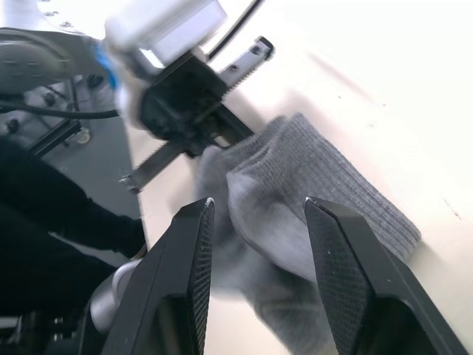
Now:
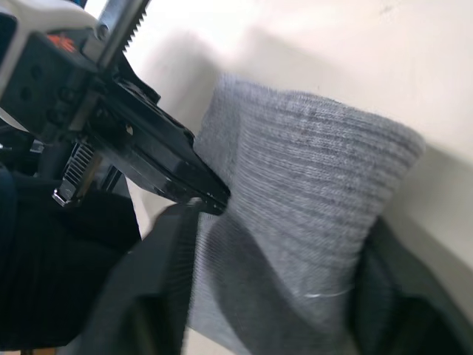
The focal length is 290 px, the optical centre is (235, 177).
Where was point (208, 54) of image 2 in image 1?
[235, 100]
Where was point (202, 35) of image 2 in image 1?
hidden
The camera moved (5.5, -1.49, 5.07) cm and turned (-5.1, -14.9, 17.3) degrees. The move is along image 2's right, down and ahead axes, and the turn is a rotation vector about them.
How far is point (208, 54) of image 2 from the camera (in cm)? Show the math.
Same point in image 1: (235, 100)
Lens distortion: small
Without the rotation = (235, 100) rotated by (5.1, 14.9, -17.3) degrees = (283, 62)
Parallax in x = 283 − 208 = 75 px
Pixels from centre = 283 − 235 = 48 px
Depth = (focal length × move right − pixels from centre × move ahead) / parallax = (290 × 5.5 − 48 × 5.07) / 75 = (1595 − 243.36) / 75 = 1351.64 / 75 = 18.0 cm
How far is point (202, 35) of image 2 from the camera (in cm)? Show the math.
Same point in image 1: hidden, so can't triangulate
Depth by eye ≈ 18.7 cm
